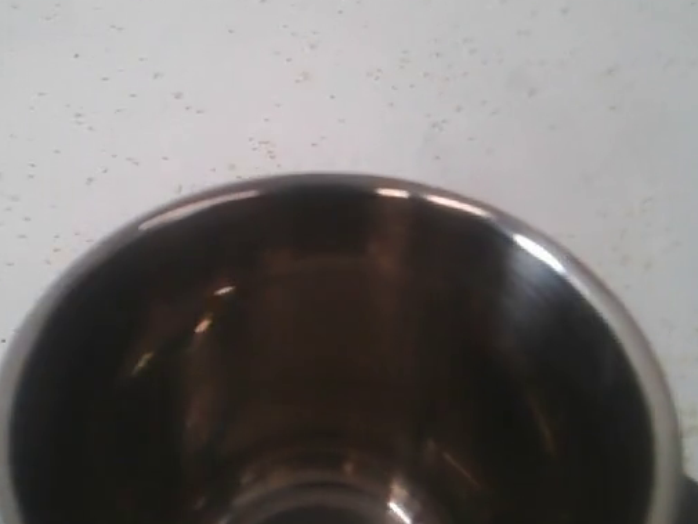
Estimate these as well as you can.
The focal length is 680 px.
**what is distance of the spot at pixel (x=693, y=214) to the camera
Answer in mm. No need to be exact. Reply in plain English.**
276mm or so.

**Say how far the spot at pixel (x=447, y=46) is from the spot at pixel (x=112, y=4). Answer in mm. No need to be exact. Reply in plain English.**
I get 172mm.

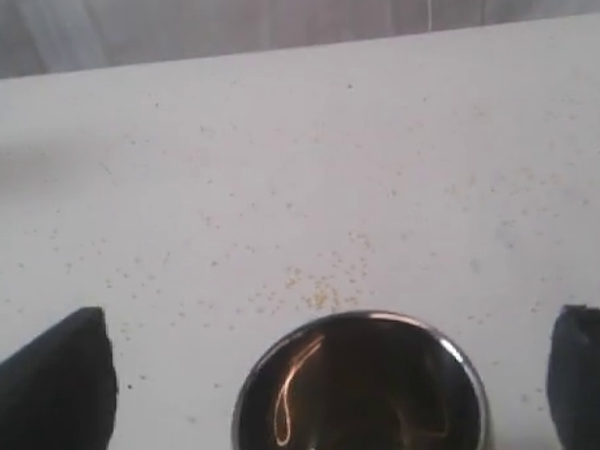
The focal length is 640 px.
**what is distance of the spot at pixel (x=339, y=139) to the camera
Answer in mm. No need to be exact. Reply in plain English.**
420mm or so.

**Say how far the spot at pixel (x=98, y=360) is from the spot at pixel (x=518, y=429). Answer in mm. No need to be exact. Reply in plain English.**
I get 186mm.

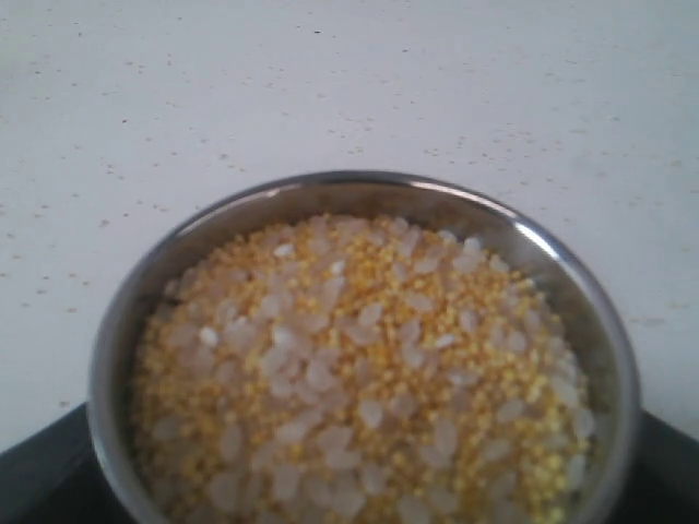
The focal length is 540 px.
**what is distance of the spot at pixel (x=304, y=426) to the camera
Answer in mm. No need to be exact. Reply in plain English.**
73mm or so.

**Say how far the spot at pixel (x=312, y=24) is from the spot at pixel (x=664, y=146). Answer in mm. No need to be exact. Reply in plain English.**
I get 227mm.

